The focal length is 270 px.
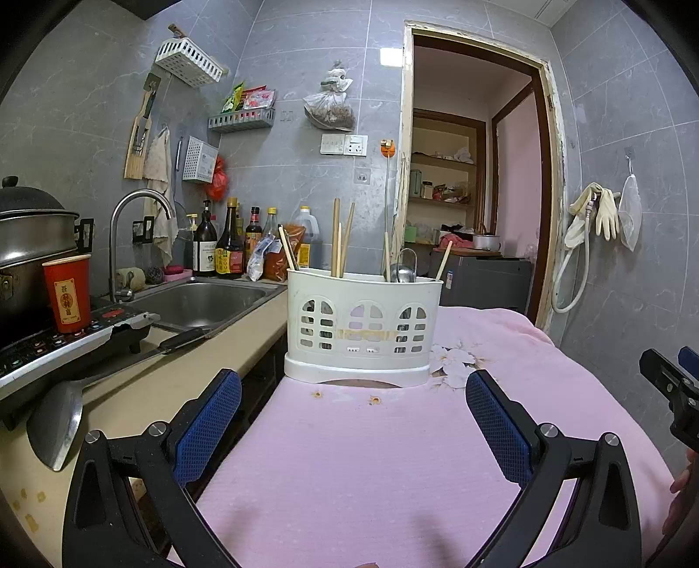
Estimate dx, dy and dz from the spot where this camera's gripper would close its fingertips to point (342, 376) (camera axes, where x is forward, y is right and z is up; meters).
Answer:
(0.171, -0.010, -0.061)

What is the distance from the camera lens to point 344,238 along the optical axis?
0.359m

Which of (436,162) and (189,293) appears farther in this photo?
(436,162)

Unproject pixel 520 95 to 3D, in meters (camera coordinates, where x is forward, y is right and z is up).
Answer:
(1.181, 1.170, 1.383)

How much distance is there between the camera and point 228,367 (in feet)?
0.996

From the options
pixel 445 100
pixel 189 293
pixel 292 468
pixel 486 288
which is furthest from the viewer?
pixel 445 100

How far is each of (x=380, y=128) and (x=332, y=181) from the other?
0.282 meters

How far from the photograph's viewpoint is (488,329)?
52.7 centimetres

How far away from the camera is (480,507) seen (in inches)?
5.18

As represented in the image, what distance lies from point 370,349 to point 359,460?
13.3cm

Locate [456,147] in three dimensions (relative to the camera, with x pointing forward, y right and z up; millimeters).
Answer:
(2046, 962, 1338)

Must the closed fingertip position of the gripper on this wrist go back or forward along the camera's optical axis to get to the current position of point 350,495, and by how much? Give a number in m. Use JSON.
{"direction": "forward", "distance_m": 0.021}

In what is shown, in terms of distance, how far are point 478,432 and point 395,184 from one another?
2.885 feet

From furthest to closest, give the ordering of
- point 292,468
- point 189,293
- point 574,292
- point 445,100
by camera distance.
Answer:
point 445,100 → point 574,292 → point 189,293 → point 292,468

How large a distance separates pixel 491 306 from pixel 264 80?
5.259 ft

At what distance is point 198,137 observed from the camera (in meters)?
0.767

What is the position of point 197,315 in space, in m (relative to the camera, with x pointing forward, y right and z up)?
(0.742, -0.481, -0.064)

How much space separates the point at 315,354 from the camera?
30.3 cm

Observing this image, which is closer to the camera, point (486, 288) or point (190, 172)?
point (190, 172)

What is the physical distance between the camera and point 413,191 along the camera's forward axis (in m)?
2.111

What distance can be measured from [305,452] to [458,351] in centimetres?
31.4

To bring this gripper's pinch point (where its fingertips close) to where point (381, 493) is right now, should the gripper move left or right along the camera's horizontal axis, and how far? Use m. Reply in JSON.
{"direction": "right", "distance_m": 0.022}

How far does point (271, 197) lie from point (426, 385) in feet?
2.945

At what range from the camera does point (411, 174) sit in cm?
207.6

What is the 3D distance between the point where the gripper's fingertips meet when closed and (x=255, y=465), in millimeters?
128

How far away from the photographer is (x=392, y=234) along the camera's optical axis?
37.79 inches

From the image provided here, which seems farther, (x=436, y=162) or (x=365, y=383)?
(x=436, y=162)
